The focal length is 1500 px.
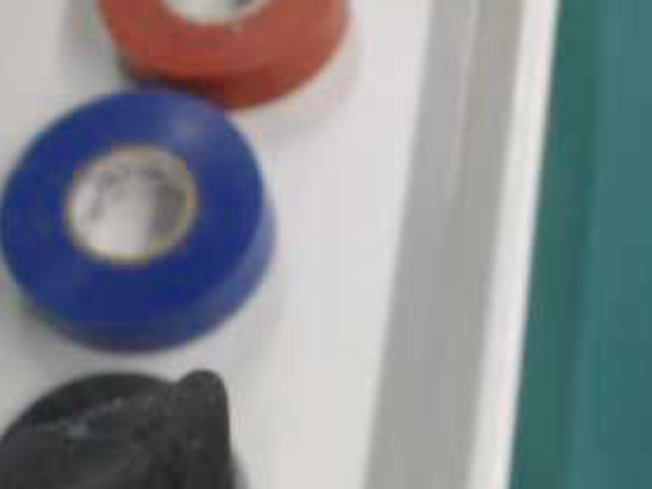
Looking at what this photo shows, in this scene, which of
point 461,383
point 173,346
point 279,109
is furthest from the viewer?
point 279,109

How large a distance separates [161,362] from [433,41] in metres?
0.132

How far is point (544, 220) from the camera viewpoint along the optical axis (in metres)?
0.438

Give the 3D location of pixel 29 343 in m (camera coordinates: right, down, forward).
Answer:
(-0.085, 0.029, 0.439)

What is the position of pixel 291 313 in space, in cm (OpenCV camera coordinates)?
(-1.0, 2.0, 43.3)

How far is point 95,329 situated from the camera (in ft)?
1.382

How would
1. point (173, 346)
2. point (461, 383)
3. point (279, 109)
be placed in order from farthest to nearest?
point (279, 109)
point (173, 346)
point (461, 383)

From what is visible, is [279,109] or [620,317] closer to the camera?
[620,317]

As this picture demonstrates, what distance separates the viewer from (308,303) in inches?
17.10

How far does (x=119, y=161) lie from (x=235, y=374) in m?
0.071

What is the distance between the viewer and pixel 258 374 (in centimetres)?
42.5

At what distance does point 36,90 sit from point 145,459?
1.181 ft

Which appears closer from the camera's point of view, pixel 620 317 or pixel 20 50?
pixel 620 317

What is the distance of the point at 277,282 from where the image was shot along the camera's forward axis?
17.27 inches

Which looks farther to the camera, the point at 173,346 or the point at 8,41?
the point at 8,41

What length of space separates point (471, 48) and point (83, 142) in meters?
0.121

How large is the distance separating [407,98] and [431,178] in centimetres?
3.0

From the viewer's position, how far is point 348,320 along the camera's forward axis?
430 mm

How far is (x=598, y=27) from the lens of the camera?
0.467 m

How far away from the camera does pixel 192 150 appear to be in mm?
438

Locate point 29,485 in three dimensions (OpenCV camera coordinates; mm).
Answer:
(-24, 19, 122)

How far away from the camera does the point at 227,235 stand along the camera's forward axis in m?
0.426

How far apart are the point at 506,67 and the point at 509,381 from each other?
101 millimetres
